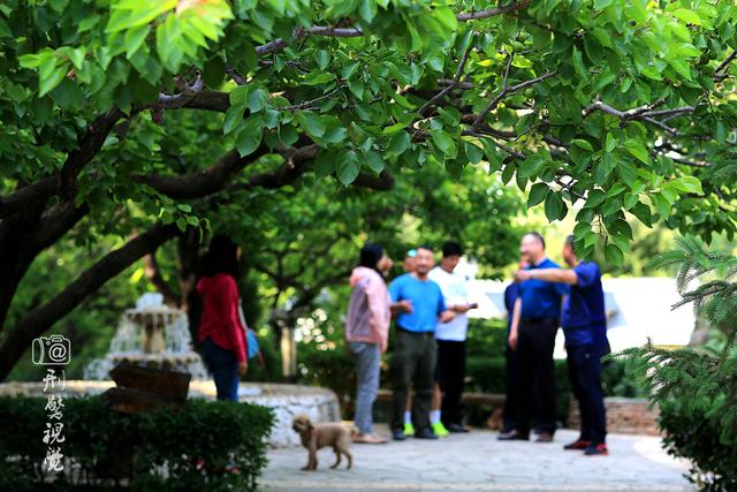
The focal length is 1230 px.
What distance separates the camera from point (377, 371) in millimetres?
12180

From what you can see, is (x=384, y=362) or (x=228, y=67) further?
(x=384, y=362)

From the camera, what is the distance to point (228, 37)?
13.0 feet

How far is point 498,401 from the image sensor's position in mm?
15625

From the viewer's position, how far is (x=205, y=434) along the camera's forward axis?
794cm

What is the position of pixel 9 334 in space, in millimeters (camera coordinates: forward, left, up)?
(8883, 2589, -640)

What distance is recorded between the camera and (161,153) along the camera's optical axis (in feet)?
31.8

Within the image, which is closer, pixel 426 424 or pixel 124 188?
pixel 124 188

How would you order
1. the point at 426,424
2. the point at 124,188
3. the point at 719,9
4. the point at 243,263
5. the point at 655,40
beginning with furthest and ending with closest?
the point at 243,263
the point at 426,424
the point at 124,188
the point at 719,9
the point at 655,40

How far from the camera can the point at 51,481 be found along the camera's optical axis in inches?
340

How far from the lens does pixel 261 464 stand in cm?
818

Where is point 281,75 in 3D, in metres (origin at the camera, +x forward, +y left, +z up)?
(5.79, 0.41, 0.80)

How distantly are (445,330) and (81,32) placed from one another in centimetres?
995

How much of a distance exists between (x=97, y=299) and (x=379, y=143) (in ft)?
59.2

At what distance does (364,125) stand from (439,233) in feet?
36.4

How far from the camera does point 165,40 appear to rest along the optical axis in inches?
134

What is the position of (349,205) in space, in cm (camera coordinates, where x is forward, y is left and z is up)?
(1456, 22, 48)

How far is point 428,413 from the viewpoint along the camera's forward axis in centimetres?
1322

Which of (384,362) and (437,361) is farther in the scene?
(384,362)

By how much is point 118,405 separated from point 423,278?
5.37 m

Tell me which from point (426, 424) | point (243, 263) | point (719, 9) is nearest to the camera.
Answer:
point (719, 9)

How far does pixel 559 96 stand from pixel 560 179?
355mm

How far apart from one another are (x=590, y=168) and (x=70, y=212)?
3935mm
